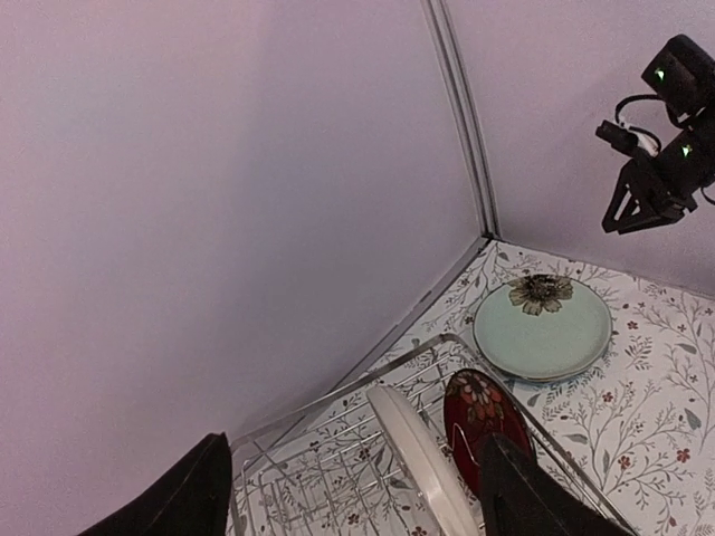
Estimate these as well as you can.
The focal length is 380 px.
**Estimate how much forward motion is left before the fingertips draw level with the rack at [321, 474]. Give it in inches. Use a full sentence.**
The approach depth from the fingertips to the rack at [321, 474] is about 8.7in.

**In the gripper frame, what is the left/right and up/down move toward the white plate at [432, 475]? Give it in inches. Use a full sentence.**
To center the white plate at [432, 475] on the tool axis, the gripper moves 2.1in to the right and 5.6in down.

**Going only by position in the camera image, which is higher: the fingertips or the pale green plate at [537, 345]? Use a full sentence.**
The pale green plate at [537, 345] is higher in the camera image.

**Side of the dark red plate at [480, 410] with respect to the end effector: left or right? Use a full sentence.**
Aligning the TCP with the dark red plate at [480, 410] requires a shift to the right.

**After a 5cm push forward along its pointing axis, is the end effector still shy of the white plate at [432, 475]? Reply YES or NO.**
YES

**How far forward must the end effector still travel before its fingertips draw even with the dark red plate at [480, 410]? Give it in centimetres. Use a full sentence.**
Ignoring sideways offset, the dark red plate at [480, 410] is ahead of the fingertips along the gripper's axis by 18.1cm.

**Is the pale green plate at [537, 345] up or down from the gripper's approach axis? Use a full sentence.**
In gripper coordinates, the vertical direction toward the pale green plate at [537, 345] is down.

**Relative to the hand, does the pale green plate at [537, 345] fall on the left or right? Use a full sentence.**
In the photo, the pale green plate at [537, 345] is found to the right of the gripper.

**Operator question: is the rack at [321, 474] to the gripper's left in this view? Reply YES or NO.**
YES

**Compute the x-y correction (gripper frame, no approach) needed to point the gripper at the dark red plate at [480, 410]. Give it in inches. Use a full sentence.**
The sideways and vertical offset from the gripper's axis to the dark red plate at [480, 410] is 4.8in to the right and 7.3in down.

